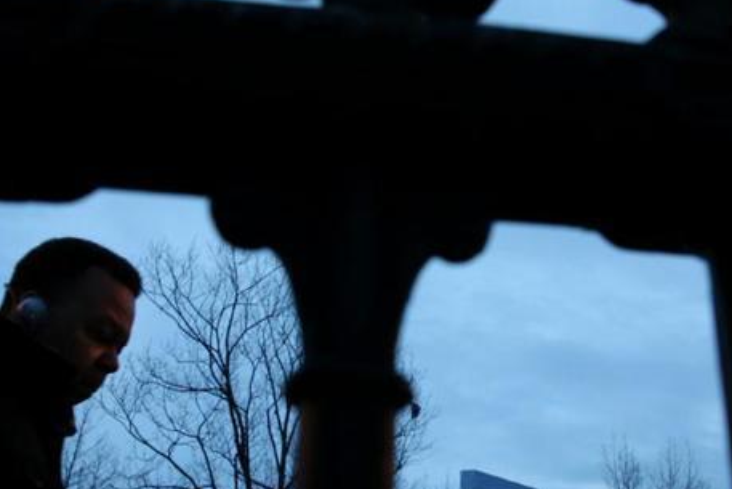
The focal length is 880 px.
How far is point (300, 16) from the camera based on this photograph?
1665 millimetres

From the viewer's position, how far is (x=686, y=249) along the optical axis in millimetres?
1785

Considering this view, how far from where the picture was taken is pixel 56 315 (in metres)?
2.57

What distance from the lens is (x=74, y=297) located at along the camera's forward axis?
2583 millimetres

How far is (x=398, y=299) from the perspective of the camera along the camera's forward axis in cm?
157

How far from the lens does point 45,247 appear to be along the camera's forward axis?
268 centimetres

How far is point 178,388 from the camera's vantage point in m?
17.2

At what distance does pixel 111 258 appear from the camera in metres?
2.66

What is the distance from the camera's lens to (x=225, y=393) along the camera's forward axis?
55.5ft
